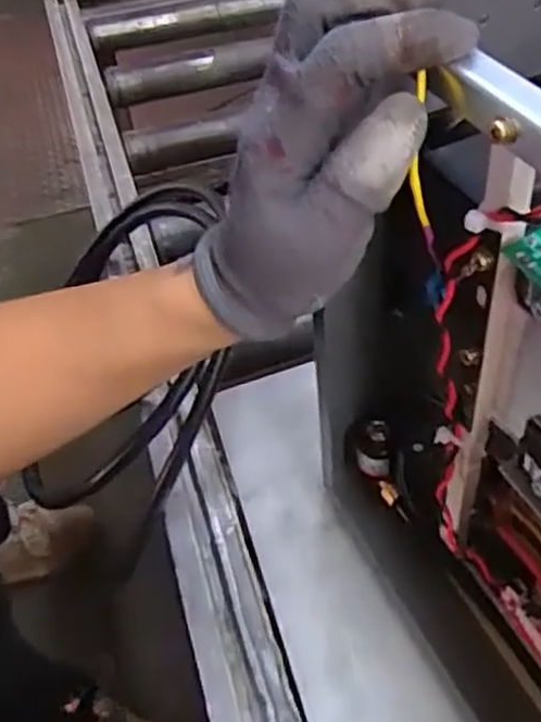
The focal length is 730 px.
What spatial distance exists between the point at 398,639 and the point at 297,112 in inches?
11.39

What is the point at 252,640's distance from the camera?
1.410 feet

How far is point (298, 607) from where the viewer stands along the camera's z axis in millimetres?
431

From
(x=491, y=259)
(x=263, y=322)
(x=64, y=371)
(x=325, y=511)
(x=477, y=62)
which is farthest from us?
(x=325, y=511)

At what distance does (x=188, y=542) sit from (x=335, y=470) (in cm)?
9.4

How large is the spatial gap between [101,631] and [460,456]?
4.815 feet

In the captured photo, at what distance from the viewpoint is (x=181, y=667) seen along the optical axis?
1.652 metres

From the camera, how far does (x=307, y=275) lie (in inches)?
10.33

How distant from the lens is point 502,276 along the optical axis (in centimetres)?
25.6

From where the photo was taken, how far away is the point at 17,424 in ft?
1.118

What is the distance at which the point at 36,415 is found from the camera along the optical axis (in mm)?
339

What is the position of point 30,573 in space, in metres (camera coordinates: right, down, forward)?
(-0.352, 0.304, 1.245)

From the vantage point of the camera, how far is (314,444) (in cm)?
49.2

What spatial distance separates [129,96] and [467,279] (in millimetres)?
741

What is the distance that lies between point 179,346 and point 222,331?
2.0cm

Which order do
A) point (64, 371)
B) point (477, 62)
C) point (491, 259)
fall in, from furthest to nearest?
point (64, 371)
point (491, 259)
point (477, 62)

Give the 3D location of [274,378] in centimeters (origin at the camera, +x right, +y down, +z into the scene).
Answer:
(0.4, 1.0, 52.6)

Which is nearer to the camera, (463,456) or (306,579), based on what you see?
(463,456)

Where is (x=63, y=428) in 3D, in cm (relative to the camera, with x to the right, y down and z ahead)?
(-8.8, 2.6, 34.6)

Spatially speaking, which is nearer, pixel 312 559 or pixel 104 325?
pixel 104 325

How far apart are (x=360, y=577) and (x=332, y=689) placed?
0.175ft

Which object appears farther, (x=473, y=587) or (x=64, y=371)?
(x=473, y=587)

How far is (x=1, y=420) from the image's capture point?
340 mm
